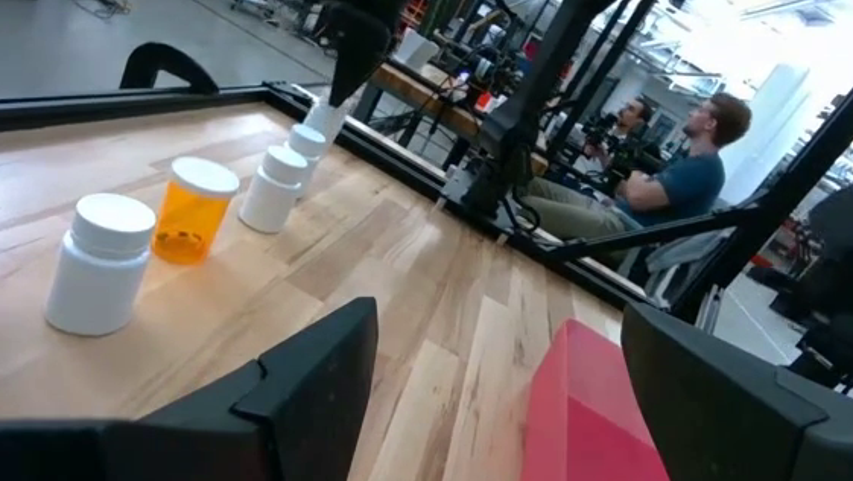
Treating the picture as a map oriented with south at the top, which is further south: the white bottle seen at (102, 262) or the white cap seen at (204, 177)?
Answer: The white cap
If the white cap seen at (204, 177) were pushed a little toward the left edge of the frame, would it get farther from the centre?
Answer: Yes
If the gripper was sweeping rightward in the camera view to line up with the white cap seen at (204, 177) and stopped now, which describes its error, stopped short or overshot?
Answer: Overshot
